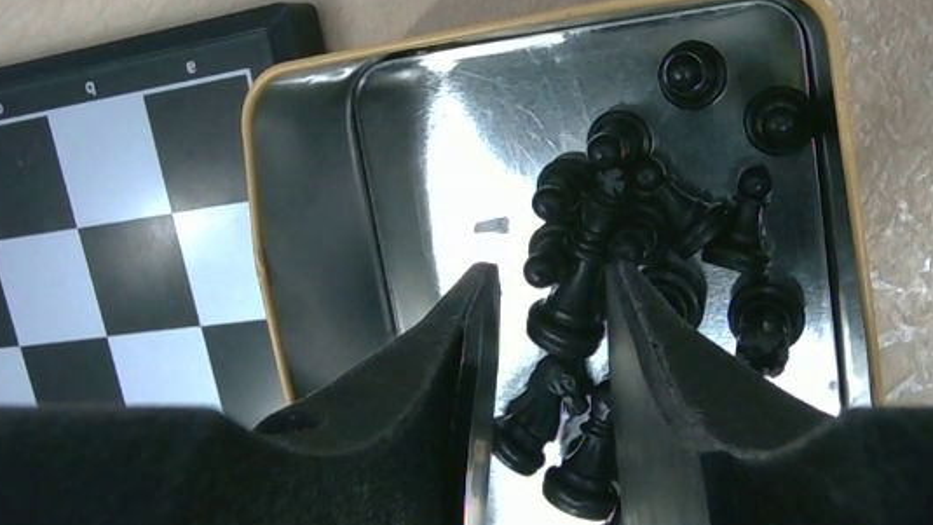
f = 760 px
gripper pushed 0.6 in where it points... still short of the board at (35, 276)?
Yes
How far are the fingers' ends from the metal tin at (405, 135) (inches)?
Around 2.6 in, I'd say.
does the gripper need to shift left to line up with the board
Yes
